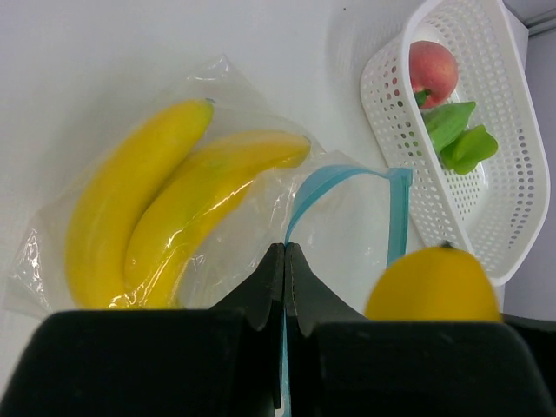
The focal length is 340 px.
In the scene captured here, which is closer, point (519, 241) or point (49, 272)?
point (49, 272)

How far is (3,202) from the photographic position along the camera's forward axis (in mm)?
229

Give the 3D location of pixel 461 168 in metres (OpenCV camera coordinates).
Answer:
(0.253, -0.057, 0.475)

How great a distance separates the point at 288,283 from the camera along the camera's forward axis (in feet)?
0.329

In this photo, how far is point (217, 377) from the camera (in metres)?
0.031

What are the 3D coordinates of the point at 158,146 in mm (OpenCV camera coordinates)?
(-77, -39, 209)

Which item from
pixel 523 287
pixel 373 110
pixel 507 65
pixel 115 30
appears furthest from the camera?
pixel 523 287

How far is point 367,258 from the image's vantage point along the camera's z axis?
41.9cm

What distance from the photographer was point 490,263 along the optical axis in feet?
1.523

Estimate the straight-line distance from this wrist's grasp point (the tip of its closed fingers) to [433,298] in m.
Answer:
0.071

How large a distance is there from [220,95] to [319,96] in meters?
0.118

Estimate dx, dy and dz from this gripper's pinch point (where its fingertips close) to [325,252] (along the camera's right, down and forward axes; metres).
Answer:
(0.047, 0.030, 0.234)

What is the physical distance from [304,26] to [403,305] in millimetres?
318

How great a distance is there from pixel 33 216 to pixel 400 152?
35.3cm

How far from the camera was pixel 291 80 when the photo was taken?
35.4 cm

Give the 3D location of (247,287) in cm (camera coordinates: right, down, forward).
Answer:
(-1.0, 2.2, 9.6)

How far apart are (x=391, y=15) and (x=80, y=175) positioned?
413mm

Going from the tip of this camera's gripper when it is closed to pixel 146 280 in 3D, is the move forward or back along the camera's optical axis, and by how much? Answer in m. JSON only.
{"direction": "forward", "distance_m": 0.058}

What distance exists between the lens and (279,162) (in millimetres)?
236

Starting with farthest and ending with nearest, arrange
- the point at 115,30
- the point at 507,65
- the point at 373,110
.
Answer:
the point at 507,65 > the point at 373,110 > the point at 115,30

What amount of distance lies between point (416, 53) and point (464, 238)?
0.217 meters

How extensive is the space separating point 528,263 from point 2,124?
0.773 m

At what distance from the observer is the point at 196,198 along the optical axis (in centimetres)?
21.4

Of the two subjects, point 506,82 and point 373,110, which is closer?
point 373,110

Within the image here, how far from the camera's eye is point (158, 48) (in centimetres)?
28.2

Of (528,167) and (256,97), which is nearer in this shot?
(256,97)

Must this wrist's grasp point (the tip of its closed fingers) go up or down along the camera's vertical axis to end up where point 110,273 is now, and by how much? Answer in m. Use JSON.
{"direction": "down", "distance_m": 0.020}
